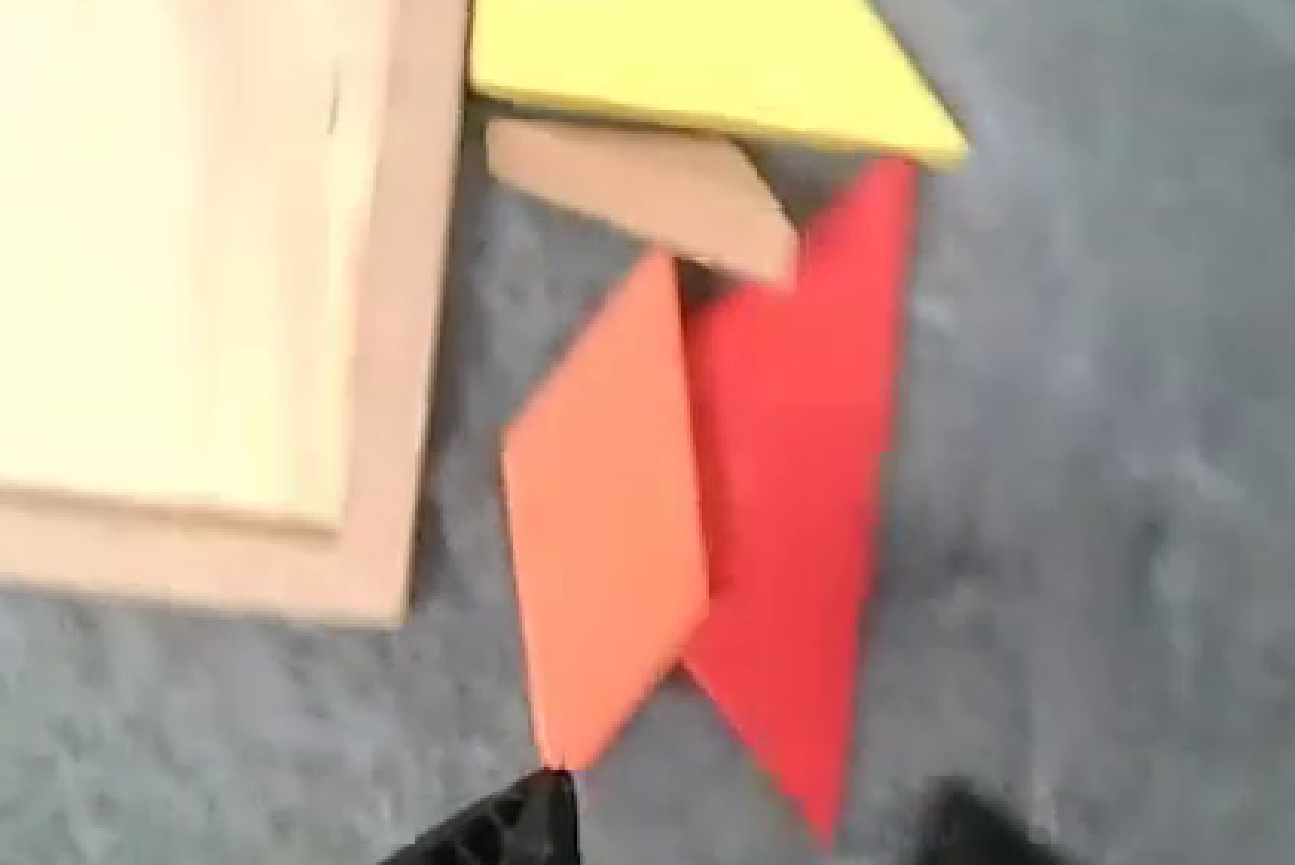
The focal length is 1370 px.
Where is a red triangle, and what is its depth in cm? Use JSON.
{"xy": [804, 521], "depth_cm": 19.7}
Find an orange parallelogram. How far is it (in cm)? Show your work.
Position in the image: (606, 527)
Endpoints: (505, 522), (699, 501)
Apparent size = √((699 - 505)² + (522 - 501)²) = 195 px
Physical size ≈ 2.7 cm
Depth = focal length × physical size / apparent size = 1370 × 2.7 / 195 = 19.0 cm
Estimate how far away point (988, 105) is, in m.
0.200
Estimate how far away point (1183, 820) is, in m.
0.215
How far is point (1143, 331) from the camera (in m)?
0.206
